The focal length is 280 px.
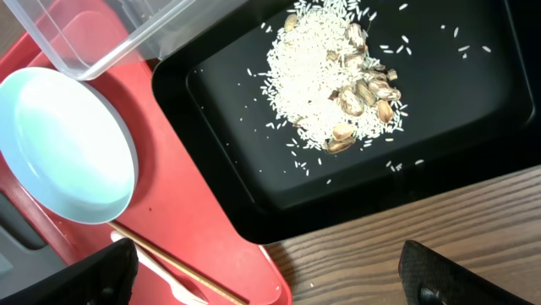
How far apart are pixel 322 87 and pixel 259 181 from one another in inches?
4.47

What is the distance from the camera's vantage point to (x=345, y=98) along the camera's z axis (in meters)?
0.219

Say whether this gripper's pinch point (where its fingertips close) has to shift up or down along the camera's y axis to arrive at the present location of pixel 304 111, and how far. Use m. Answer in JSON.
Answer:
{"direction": "up", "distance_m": 0.070}

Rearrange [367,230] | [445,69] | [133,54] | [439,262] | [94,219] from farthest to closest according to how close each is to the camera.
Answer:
[94,219]
[367,230]
[445,69]
[133,54]
[439,262]

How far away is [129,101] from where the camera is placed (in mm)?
283

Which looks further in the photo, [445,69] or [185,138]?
[185,138]

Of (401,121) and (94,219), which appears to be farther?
(94,219)

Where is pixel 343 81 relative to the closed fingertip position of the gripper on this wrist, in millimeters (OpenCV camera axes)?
(60, -90, 122)

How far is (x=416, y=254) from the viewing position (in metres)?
0.085

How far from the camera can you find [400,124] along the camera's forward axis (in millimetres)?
228

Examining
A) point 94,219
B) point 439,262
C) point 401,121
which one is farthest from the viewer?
point 94,219

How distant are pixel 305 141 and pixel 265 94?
56mm

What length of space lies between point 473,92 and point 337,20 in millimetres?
118

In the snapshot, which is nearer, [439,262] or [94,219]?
[439,262]

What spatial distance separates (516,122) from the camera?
0.685 ft

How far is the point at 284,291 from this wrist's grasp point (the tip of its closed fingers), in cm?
25.9

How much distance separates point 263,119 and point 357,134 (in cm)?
8.5

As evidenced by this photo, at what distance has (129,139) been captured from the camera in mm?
277

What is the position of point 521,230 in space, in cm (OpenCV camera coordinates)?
(22.3, 6.9, 23.8)

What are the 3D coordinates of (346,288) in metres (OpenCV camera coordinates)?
(0.088, 0.153, 0.307)

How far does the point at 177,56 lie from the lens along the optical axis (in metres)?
0.219

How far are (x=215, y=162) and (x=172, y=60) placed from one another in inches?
3.88

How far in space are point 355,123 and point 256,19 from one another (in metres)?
0.118

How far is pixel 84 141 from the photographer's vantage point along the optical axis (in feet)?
1.020

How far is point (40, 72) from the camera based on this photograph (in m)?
0.281

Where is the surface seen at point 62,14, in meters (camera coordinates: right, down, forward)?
(-0.133, -0.088, 0.175)

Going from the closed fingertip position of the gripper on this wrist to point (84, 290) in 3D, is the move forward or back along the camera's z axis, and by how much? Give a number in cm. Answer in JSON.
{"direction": "back", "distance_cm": 2.6}
